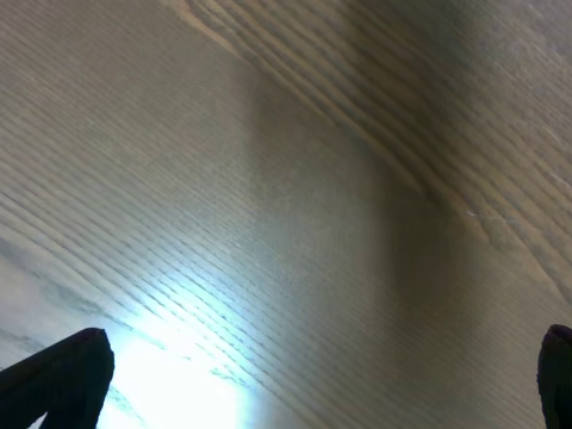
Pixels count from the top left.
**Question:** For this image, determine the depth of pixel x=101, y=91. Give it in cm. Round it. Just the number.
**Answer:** 26

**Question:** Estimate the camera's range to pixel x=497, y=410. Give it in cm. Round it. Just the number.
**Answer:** 29

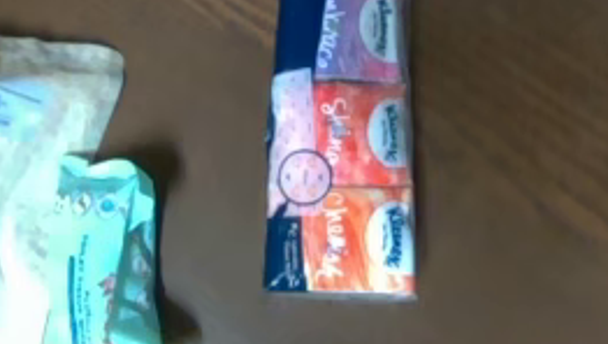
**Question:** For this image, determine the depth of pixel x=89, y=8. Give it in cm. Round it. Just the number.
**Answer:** 44

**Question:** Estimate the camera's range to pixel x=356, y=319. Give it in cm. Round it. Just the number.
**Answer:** 43

